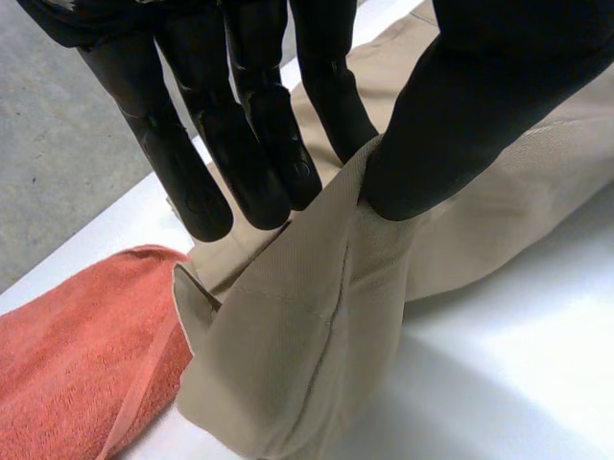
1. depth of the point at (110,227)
554 millimetres.
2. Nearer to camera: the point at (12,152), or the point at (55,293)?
The point at (55,293).
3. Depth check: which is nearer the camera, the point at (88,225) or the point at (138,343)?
The point at (138,343).
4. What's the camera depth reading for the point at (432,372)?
179 millimetres.
